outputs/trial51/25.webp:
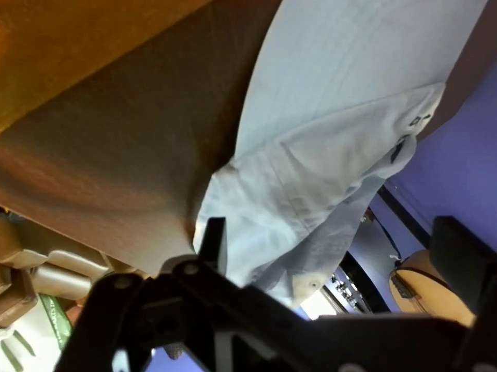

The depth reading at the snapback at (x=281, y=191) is 7.0 inches.
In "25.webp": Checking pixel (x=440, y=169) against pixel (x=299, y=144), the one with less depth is pixel (x=299, y=144).
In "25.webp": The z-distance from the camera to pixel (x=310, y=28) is 5.4 inches.
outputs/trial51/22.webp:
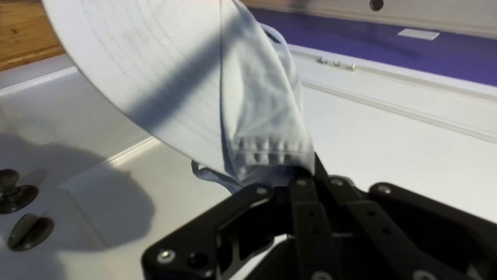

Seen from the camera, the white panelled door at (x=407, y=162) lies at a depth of 20.1 inches.
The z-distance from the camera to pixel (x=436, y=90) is 27.5 inches.
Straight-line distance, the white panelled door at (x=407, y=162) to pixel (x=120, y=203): 20.4 inches.
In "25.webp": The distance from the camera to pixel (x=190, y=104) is 5.9 inches.
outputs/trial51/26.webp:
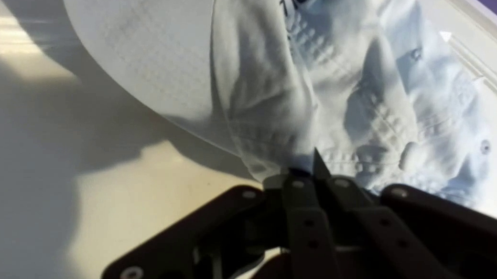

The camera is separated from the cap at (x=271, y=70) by 6.0 inches.
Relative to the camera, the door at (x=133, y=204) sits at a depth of 6.7 inches.
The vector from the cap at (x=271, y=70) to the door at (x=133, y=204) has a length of 3.6 inches.
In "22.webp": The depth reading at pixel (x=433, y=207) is 4.3 inches.
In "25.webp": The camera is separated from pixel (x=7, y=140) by 4.4 inches.
